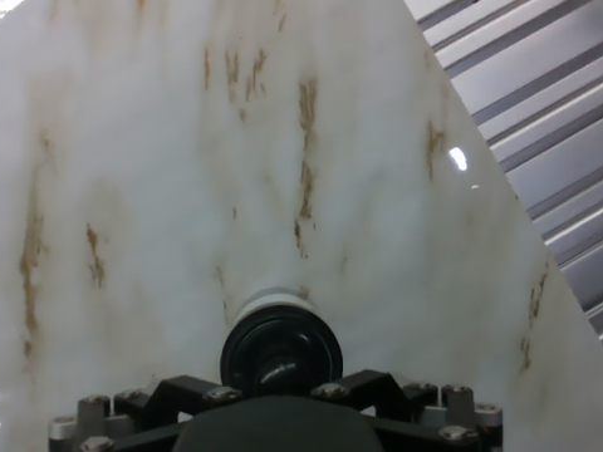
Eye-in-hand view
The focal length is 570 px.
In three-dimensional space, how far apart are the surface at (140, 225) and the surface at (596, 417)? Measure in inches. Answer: 14.0
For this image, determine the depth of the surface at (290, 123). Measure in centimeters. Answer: 40.7
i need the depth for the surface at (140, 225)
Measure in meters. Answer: 0.399
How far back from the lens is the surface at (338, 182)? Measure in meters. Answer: 0.409
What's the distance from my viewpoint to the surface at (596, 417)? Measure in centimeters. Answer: 41.9
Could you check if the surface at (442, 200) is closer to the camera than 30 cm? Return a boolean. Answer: false
